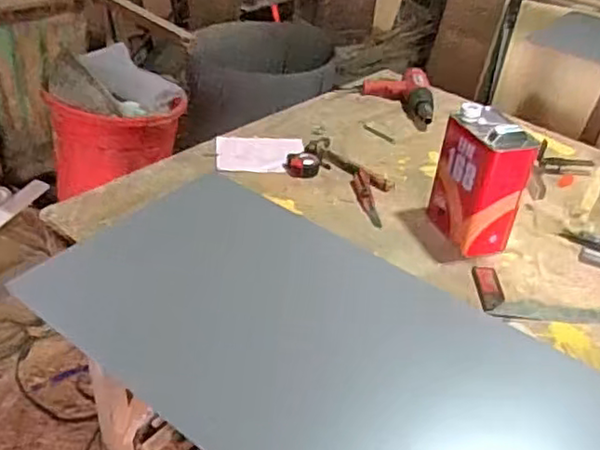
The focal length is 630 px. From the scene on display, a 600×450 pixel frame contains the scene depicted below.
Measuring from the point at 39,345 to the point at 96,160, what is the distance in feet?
2.188

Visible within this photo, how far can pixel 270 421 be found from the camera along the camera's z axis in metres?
1.341

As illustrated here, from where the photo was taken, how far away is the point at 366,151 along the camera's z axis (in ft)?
5.428

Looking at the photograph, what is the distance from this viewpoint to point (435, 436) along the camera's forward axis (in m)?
1.202

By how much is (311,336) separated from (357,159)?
1.656 feet

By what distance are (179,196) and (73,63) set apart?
1055 millimetres

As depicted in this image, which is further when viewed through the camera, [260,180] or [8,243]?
[8,243]

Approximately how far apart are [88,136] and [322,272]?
1.259 metres

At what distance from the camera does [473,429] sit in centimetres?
115.7

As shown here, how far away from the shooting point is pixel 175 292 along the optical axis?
1370 millimetres

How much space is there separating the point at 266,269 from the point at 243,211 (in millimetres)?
136

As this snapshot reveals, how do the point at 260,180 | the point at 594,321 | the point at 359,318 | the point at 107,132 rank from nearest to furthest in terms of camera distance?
the point at 594,321, the point at 359,318, the point at 260,180, the point at 107,132

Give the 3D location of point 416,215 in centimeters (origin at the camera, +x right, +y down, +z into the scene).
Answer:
(25.7, -2.2, 140.6)

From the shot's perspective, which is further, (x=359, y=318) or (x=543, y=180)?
(x=543, y=180)

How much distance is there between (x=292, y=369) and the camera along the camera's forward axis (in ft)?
4.412

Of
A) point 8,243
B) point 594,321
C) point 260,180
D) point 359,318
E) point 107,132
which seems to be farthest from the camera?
point 8,243

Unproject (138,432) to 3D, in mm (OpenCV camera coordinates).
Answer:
(-444, 570, 1726)

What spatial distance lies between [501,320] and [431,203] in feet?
1.076

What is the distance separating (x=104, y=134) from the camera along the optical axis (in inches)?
87.25

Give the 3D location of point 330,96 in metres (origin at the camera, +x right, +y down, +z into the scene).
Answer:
(0.092, -0.385, 1.893)

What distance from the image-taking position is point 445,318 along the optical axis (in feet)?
3.995

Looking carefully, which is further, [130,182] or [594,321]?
[130,182]

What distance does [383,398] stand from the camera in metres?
1.273
